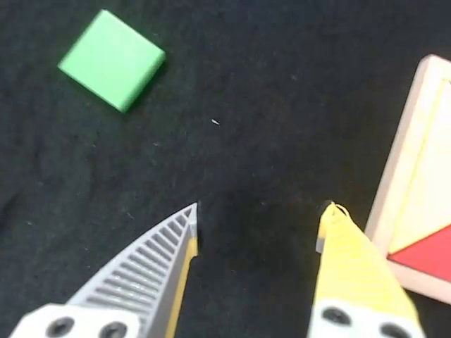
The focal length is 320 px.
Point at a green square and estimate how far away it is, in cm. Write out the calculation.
Pixel: (111, 59)
Edge pixels: (79, 37), (147, 85)
Span in the image = sqrt((147 - 79)^2 + (85 - 37)^2) = 83 px
Real span ≈ 3.8 cm
Distance = focal length * real span / span in the image = 320 * 3.8 / 83 = 14.7 cm
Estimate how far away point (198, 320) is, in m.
0.16
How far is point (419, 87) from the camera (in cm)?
16.9
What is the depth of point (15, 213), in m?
0.15
